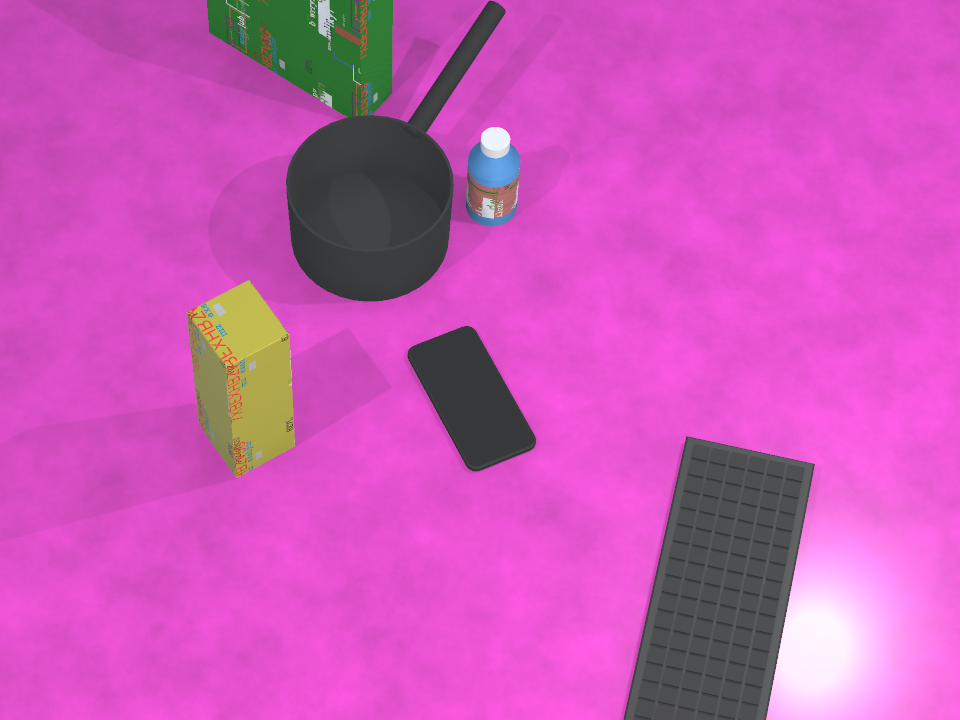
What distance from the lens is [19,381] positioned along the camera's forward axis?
2.674 m

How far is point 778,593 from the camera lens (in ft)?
8.393

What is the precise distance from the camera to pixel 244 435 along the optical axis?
2.566 m

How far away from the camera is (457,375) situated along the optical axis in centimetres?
268.6

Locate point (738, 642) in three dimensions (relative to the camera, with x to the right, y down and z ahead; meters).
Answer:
(0.245, 0.268, 2.529)

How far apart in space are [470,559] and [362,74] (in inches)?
21.33

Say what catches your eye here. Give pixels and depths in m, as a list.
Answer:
- phone (471,398): 2.672 m
- box (242,378): 2.480 m

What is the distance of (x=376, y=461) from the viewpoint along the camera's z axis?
2.640 m

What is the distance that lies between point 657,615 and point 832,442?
0.275 m

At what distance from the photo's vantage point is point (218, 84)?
287.9cm

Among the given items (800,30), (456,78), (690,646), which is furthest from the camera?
(800,30)

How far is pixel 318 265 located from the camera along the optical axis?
8.896ft

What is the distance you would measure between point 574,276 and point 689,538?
0.331m

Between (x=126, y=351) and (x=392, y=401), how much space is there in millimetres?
275

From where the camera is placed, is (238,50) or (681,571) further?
(238,50)

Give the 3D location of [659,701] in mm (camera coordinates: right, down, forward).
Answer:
(168, 320, 2495)

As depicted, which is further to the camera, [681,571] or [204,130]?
[204,130]

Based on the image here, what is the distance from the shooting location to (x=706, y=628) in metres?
2.536
